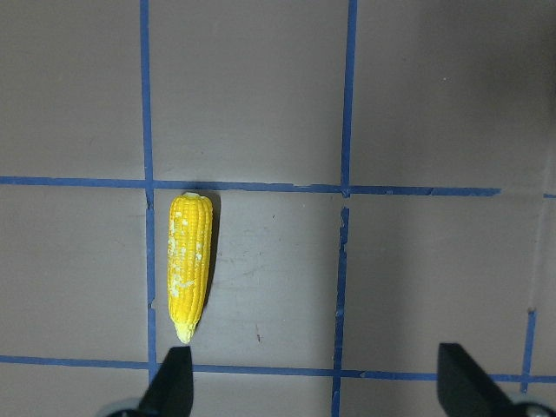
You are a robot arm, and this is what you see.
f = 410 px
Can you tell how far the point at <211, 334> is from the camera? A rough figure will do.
52 cm
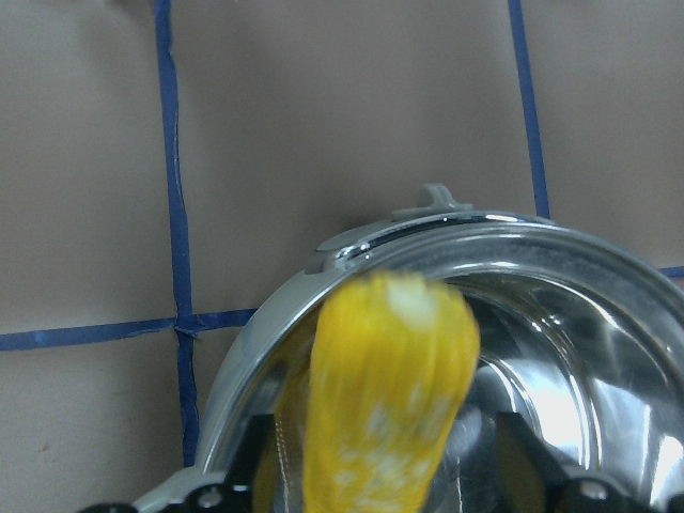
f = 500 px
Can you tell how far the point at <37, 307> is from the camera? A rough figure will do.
28 cm
